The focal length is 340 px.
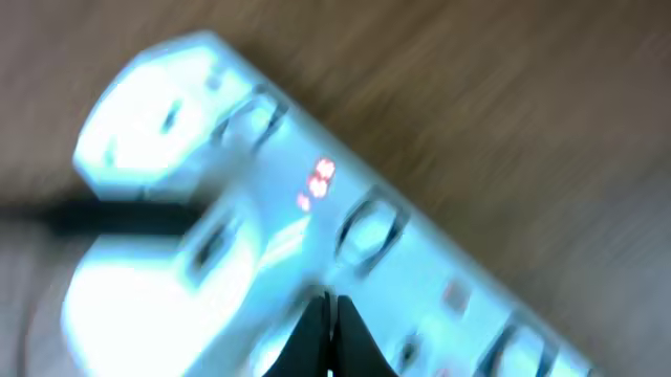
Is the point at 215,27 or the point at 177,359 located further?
the point at 215,27

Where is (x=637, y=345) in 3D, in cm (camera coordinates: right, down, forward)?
(9.5, 4.9, 10.4)

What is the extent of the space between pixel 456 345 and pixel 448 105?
80 mm

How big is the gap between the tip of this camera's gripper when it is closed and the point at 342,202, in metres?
0.032

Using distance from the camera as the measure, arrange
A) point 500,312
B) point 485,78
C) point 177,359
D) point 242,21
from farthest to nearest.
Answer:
point 242,21 > point 485,78 > point 500,312 > point 177,359

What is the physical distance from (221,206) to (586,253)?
0.114 metres

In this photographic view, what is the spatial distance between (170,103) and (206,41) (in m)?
0.045

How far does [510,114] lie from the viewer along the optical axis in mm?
119

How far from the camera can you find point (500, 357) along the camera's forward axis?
9.2cm

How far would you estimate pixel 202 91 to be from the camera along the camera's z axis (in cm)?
12.0

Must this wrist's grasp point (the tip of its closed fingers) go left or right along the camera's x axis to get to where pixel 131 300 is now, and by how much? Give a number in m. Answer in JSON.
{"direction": "left", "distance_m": 0.045}

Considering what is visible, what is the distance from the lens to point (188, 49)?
0.416 ft

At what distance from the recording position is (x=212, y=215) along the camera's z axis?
2.90 inches

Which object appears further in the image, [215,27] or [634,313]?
[215,27]

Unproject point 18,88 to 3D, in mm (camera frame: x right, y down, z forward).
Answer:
(-156, -50, 168)

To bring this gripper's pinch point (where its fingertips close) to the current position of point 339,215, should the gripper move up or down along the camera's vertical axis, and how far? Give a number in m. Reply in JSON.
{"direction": "up", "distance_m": 0.027}

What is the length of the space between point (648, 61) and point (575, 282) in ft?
0.253

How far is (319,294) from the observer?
0.317 feet

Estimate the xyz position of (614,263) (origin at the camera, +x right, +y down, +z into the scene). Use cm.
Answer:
(9.1, 2.4, 10.8)

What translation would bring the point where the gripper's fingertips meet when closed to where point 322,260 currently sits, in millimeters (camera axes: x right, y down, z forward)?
(-3, -14, 5)

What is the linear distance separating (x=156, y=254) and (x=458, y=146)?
0.331 feet

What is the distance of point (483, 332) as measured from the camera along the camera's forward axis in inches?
3.73

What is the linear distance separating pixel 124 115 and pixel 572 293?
0.542 ft

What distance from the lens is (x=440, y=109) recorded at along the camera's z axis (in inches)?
4.90

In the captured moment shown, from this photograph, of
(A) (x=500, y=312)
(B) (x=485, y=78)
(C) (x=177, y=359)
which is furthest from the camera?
(B) (x=485, y=78)

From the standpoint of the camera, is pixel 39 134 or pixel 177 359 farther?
pixel 39 134

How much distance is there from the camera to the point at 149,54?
0.154 m
